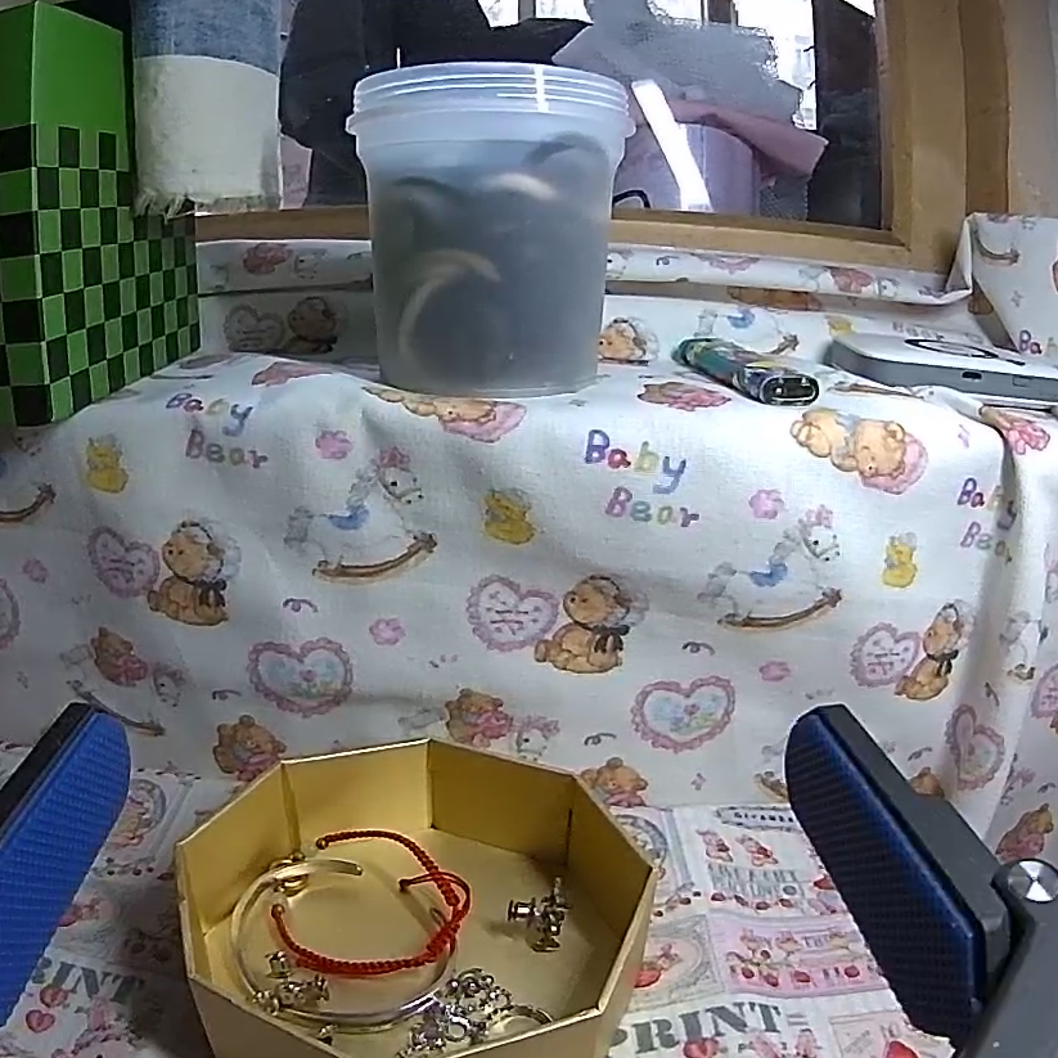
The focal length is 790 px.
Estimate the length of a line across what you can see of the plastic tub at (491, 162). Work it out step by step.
Physical size ≈ 7.6 cm
Opposite edges: (370, 230), (607, 230)
Size in the image = 607 - 370 = 237 px
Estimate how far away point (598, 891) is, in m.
0.208
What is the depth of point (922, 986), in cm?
5.7
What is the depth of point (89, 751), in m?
0.091
